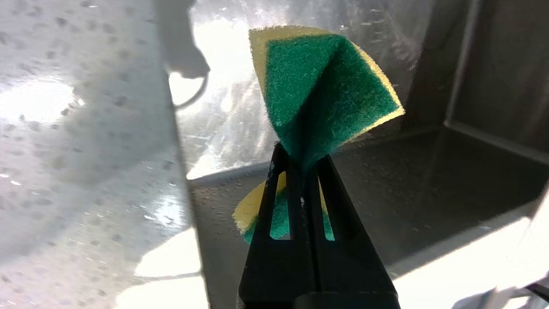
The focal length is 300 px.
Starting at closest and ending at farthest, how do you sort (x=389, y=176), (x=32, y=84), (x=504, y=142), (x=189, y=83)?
(x=32, y=84), (x=189, y=83), (x=389, y=176), (x=504, y=142)

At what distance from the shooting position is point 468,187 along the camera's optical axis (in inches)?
14.07

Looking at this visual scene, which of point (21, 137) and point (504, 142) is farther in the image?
point (504, 142)

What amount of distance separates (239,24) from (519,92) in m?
0.397

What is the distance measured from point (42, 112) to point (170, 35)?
23.4cm

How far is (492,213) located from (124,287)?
0.354m

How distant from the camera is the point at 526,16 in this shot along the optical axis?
1.308 ft

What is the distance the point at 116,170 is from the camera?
112 mm

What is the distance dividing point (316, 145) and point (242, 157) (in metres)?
0.283

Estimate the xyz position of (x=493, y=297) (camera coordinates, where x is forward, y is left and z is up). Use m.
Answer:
(0.360, -0.269, -0.175)

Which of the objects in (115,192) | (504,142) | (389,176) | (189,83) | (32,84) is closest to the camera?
(32,84)

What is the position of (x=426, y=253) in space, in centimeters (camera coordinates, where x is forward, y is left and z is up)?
(26.7, -13.7, -9.0)

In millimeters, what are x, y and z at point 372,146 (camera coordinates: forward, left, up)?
(451, -147, 11)

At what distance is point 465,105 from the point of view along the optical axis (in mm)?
483

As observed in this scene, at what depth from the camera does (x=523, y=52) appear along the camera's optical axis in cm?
40.9

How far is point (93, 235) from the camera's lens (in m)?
0.117

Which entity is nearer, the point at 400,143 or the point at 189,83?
the point at 189,83

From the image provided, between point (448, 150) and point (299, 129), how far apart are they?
1.373 feet

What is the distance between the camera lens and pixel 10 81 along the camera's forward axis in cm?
9.0

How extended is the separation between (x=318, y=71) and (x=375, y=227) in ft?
0.791

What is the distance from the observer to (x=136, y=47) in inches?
3.97

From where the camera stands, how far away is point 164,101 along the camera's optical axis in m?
0.111

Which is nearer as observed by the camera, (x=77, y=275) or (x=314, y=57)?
(x=314, y=57)
